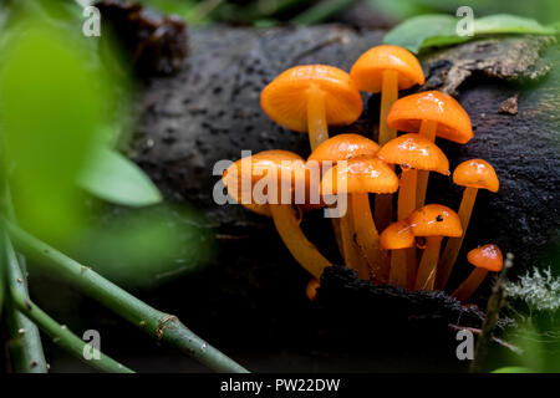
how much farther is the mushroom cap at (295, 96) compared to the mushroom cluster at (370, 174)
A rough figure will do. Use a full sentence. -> Seen from the camera, the mushroom cap at (295, 96) lies further off than the mushroom cluster at (370, 174) by about 28mm.
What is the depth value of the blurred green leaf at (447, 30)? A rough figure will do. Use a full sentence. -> Measured from the camera, the blurred green leaf at (447, 30) is 191mm away.
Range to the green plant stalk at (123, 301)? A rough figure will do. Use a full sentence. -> The z-distance from the camera to the green plant stalk at (123, 301) is 151mm.
